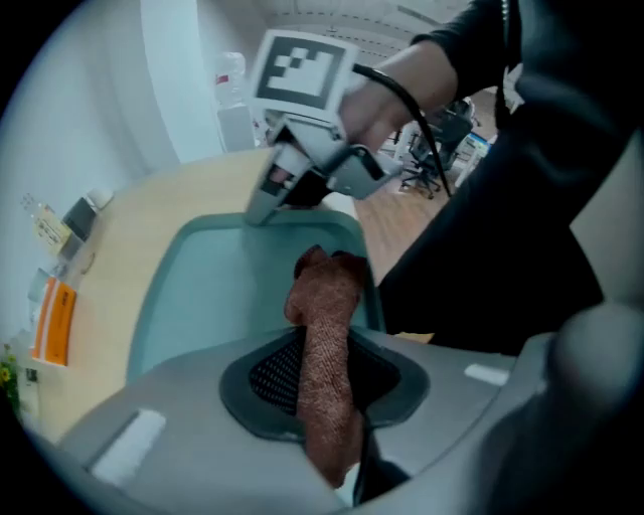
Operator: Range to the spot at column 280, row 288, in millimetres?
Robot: 143 millimetres
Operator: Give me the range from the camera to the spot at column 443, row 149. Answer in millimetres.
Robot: 1247 millimetres
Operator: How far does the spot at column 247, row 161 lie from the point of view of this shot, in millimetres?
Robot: 305 millimetres
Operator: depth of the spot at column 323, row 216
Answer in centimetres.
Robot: 18.7 centimetres
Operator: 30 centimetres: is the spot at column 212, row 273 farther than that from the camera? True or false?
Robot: false
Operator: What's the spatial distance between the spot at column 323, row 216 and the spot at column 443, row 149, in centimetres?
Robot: 209.0 centimetres
